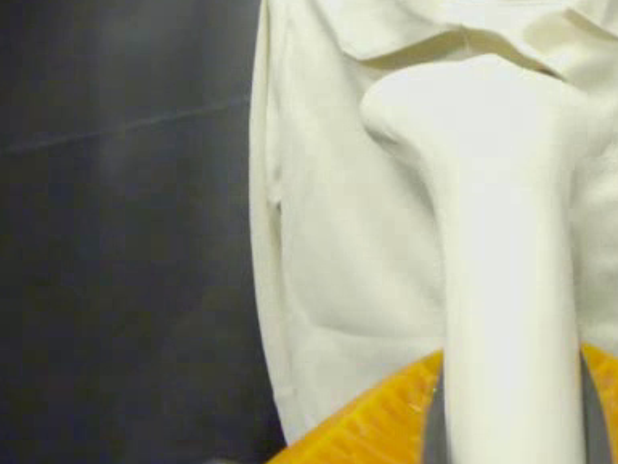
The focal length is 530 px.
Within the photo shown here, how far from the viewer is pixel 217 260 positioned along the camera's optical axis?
54.8cm

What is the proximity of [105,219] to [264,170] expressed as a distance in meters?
0.200

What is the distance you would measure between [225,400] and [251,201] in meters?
0.278

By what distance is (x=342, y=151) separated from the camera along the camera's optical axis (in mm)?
337

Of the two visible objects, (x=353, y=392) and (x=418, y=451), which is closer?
(x=418, y=451)

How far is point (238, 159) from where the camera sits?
0.559 m

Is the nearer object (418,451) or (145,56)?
(418,451)

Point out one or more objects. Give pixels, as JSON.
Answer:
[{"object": "steamer", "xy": [511, 344]}]

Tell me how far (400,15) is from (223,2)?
32.4 centimetres

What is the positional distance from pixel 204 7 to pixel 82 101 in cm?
18.1

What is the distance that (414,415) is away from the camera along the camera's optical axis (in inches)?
4.51

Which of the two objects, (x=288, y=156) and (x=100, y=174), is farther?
(x=100, y=174)

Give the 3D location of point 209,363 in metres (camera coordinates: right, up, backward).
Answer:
(-0.115, -0.158, -0.542)

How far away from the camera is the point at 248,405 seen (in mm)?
560

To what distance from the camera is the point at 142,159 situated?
0.504 m

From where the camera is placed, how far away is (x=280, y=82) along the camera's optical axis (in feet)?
1.174

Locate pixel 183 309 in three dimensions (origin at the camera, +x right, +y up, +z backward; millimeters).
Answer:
(-134, -91, -530)

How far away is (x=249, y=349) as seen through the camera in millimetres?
561
